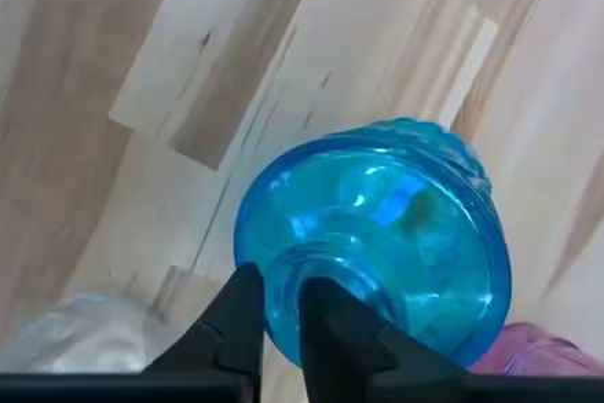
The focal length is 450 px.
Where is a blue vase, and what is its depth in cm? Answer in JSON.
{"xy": [368, 213], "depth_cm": 10.8}
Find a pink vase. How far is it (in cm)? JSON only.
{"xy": [530, 351], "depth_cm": 21.4}
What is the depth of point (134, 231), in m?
0.164
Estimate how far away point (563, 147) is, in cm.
22.1
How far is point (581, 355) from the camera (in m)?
0.209
